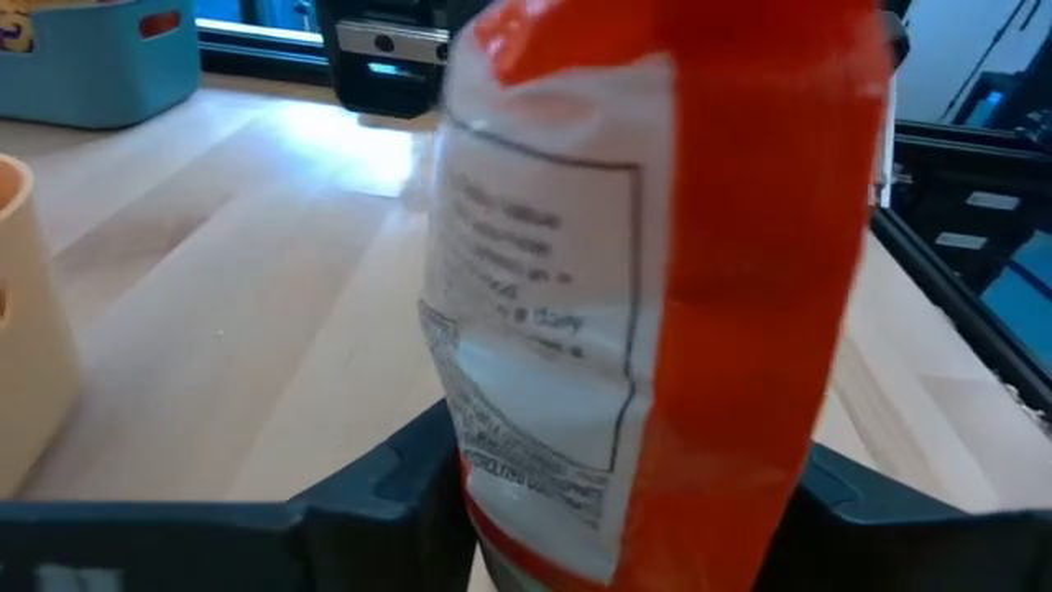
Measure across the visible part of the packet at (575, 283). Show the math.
Real size: about 4.6 cm
Opposite edges: (426, 269), (841, 308)
Size in the image = sqrt((841 - 426)^2 + (308 - 269)^2) = 417 px
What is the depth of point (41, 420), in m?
0.160
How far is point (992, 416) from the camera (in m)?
0.236
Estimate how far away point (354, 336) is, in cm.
23.4
